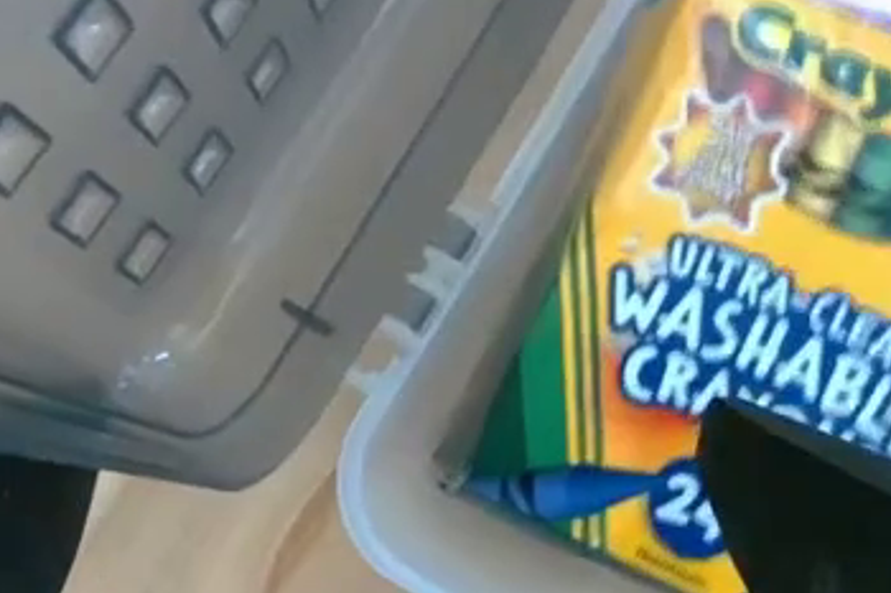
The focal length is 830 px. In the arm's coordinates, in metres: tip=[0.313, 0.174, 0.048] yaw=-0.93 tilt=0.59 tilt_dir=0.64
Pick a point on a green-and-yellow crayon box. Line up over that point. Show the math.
Green-and-yellow crayon box: pixel (820, 222)
Spot straight below the gripper: (381, 453)
Gap right in the picture ≈ 0.069 m
Gap up in the picture ≈ 0.034 m
Picture right, in the arm's axes = (cos(yaw), sin(yaw)) = (cos(-0.93), sin(-0.93)) = (0.598, -0.802)
Picture up, in the arm's axes = (-sin(yaw), cos(yaw)) = (0.802, 0.598)
Move = gap right * picture right + gap up * picture up = 0.069 * (0.598, -0.802) + 0.034 * (0.802, 0.598) = (0.069, -0.035) m
New position = tip + move = (0.313, 0.174) + (0.069, -0.035) = (0.382, 0.139) m
Length of the move = sqrt(0.069^2 + (-0.035)^2) = 0.077 m
Lined up before the move (within 0.02 m)? 0.077 >= 0.02, so no
